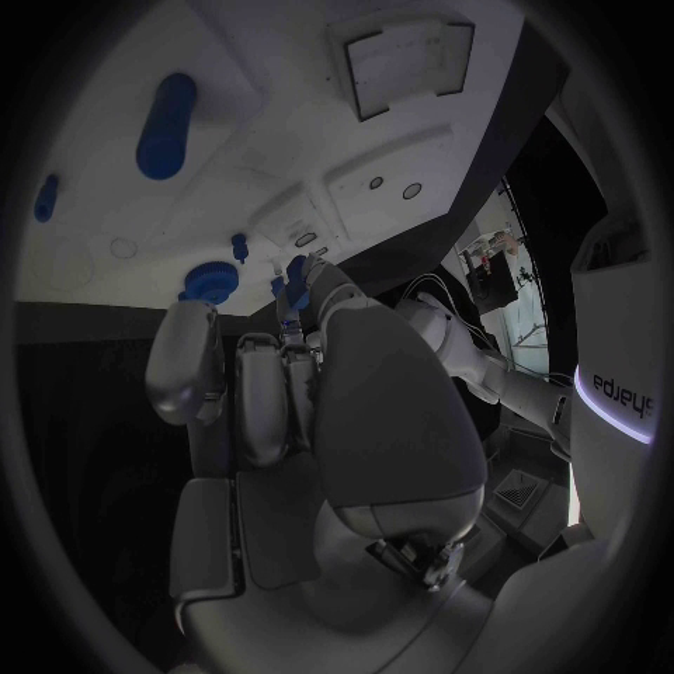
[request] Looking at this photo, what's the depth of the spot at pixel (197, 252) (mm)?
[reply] roughly 139 mm
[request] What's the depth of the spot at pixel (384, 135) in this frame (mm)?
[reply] roughly 104 mm
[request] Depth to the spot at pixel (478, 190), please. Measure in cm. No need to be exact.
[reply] roughly 20 cm
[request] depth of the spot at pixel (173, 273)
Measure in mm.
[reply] roughly 143 mm
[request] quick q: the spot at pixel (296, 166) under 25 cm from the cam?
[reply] yes
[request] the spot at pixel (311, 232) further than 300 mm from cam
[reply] no
